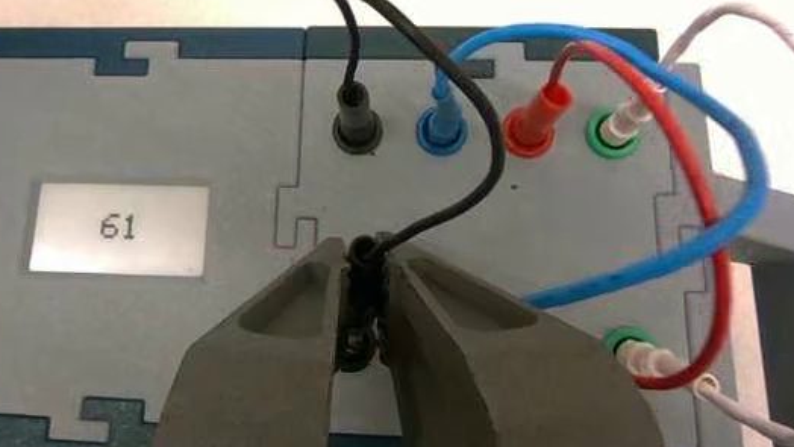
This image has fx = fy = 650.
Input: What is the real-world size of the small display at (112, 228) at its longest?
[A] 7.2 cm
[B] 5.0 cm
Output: B
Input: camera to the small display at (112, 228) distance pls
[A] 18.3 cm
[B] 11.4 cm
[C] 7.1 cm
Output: A
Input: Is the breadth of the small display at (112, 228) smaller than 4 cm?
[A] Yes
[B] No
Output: A
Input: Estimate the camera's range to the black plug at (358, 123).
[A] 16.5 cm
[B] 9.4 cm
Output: A
